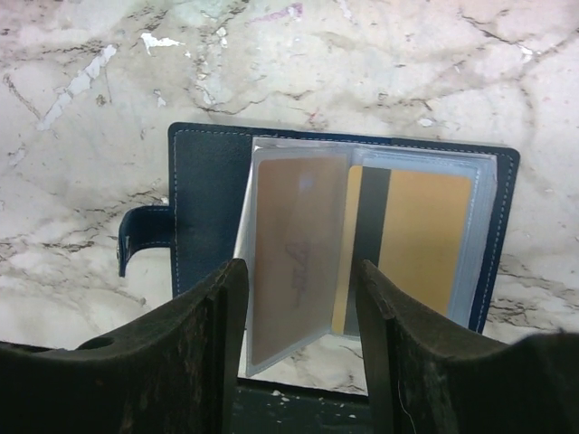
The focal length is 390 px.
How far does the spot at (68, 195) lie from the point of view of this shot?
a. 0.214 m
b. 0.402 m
a. 0.214 m

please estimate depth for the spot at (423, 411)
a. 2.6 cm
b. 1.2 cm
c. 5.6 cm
c. 5.6 cm

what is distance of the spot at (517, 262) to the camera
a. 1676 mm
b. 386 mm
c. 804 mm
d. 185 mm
d. 185 mm

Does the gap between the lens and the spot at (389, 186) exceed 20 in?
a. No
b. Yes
a. No

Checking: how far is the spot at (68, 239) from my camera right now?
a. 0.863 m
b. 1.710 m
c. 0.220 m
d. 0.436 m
c. 0.220 m

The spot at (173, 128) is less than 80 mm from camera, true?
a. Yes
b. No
b. No

